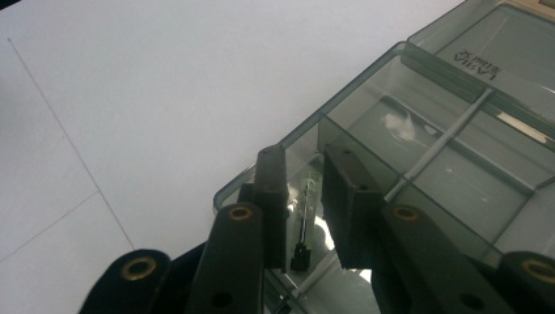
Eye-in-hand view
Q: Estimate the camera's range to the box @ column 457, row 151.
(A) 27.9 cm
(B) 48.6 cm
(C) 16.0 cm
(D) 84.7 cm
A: C
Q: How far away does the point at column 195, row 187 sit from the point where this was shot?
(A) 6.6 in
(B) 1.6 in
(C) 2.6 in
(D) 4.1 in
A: A
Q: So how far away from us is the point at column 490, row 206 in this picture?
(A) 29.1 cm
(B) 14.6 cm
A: B
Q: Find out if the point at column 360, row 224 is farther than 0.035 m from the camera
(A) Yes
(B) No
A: A
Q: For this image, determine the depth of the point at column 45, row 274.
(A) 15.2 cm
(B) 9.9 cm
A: A
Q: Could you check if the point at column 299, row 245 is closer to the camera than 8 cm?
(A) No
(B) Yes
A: A
